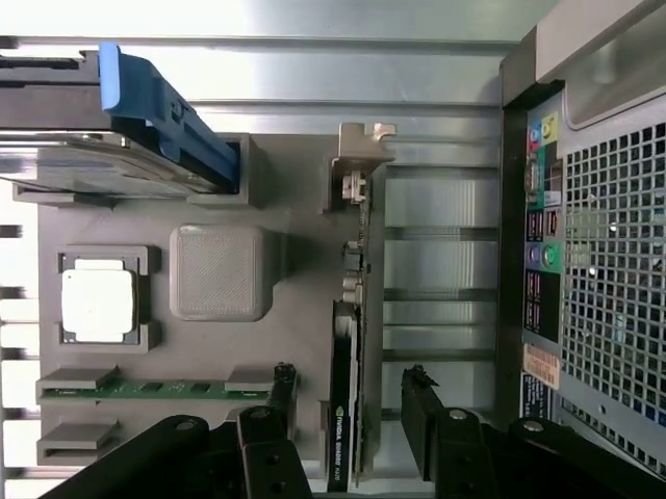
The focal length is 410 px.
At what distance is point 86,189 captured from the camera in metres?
0.210

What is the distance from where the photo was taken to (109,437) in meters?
0.252

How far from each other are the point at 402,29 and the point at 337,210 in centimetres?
12.7

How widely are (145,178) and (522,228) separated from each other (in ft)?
0.690

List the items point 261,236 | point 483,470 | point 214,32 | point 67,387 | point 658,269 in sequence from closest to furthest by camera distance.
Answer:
point 483,470 < point 261,236 < point 658,269 < point 67,387 < point 214,32

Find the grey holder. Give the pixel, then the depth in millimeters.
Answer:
(298, 197), 257 millimeters

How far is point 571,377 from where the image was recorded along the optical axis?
0.663 feet

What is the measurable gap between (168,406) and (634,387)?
0.248 meters

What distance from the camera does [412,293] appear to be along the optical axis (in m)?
0.268

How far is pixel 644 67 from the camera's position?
0.156 meters

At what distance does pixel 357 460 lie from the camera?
0.190 meters

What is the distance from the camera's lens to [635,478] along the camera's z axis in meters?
0.076

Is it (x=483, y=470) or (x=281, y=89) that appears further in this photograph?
(x=281, y=89)

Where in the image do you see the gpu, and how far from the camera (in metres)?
[357,260], 0.187 metres

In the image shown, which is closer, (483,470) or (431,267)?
(483,470)

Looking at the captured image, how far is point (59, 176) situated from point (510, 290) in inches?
9.58

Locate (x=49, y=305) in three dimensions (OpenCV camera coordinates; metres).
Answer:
(-0.178, 0.032, 0.255)

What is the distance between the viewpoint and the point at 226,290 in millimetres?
118

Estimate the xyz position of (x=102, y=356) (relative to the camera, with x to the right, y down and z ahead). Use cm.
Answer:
(-14.5, 6.4, 25.7)
